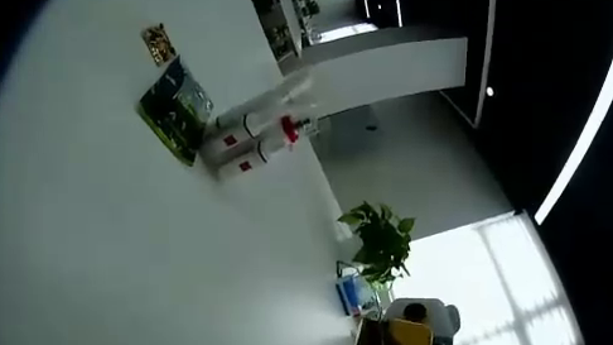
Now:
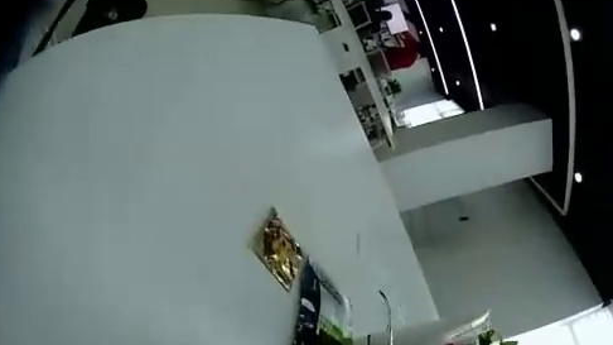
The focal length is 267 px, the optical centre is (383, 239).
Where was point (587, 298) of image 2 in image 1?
[498, 207]
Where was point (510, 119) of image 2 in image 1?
[426, 34]
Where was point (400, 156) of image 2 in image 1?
[307, 66]
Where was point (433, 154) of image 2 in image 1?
[341, 64]
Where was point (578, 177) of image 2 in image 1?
[490, 91]
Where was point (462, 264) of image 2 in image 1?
[369, 171]
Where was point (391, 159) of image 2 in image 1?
[298, 70]
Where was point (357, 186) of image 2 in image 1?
[241, 50]
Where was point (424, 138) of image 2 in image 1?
[335, 49]
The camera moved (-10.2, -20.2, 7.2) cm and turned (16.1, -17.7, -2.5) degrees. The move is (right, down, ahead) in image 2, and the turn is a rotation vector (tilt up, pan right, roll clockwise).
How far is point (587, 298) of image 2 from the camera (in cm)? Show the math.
In image 1: (498, 207)
Lens distortion: too large to triangulate
Depth by eye ≈ 217.8 cm
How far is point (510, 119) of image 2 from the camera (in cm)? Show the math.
In image 1: (426, 34)
Lens distortion: too large to triangulate
Depth by eye ≈ 241.4 cm
